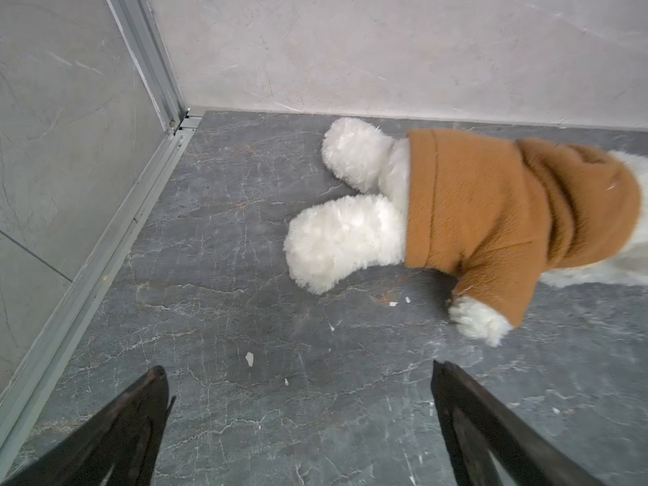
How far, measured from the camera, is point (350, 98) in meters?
0.412

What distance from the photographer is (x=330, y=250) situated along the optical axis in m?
0.217

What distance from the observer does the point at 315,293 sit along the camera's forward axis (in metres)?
0.240

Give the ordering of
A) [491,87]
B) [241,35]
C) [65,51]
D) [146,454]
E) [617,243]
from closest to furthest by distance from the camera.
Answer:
[146,454] < [617,243] < [65,51] < [241,35] < [491,87]

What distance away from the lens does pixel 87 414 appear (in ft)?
0.641

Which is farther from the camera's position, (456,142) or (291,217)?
(291,217)

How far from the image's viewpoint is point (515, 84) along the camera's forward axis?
388 millimetres

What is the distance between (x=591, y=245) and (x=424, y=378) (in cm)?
14.2

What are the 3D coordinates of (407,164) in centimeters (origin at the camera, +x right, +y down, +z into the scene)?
(6.5, -5.8, 21.7)

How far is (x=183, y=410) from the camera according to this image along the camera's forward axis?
0.653 ft

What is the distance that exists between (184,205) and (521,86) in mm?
473

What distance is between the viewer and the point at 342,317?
0.786 ft

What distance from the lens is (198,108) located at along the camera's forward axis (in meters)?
0.432

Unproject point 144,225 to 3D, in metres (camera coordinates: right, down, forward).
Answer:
(-0.199, -0.018, 0.287)

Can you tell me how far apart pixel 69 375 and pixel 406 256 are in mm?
286

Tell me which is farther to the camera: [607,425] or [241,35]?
[241,35]

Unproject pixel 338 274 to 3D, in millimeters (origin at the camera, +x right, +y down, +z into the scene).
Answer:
(11, 24, 228)

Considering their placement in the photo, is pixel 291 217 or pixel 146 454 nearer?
pixel 146 454

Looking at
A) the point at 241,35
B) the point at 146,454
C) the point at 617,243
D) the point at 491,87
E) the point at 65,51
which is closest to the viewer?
the point at 146,454

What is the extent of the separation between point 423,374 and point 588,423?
11.0 centimetres

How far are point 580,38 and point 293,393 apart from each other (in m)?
0.496

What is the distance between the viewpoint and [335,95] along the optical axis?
0.411 meters
